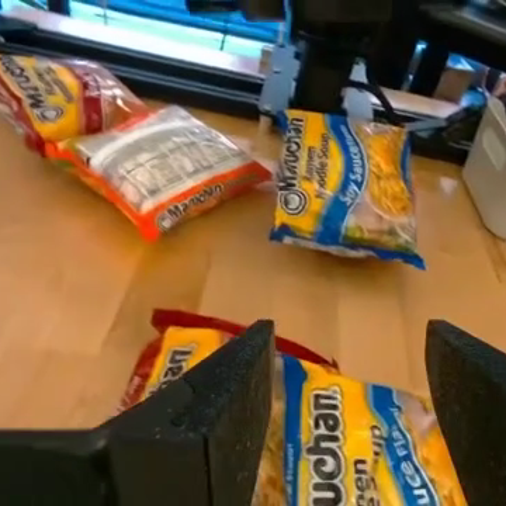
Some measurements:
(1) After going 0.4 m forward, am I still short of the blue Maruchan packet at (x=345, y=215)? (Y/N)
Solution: N.
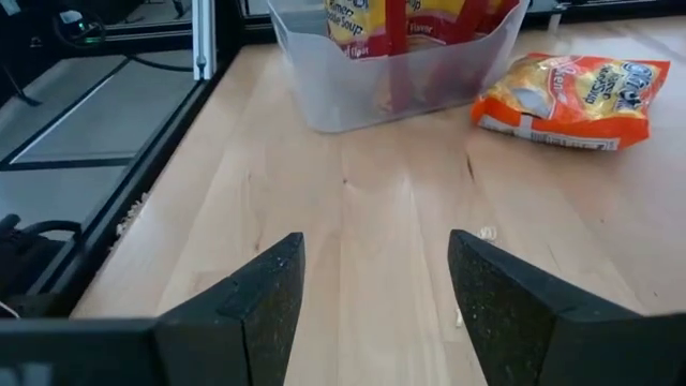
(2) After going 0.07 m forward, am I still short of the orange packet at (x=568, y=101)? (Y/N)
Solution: Y.
